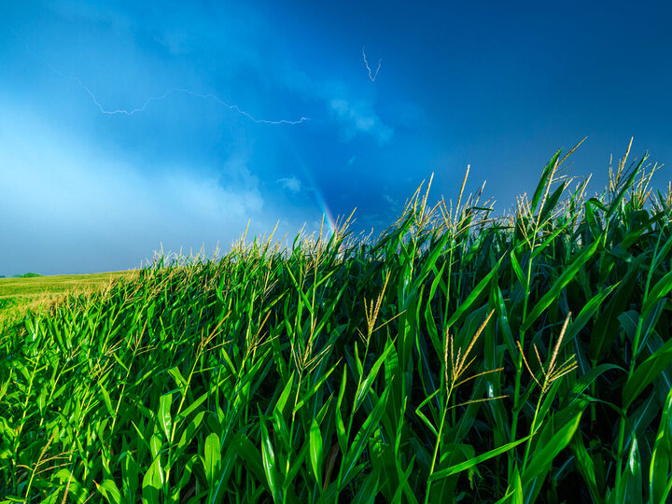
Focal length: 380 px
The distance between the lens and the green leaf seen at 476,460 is 1.33 meters.
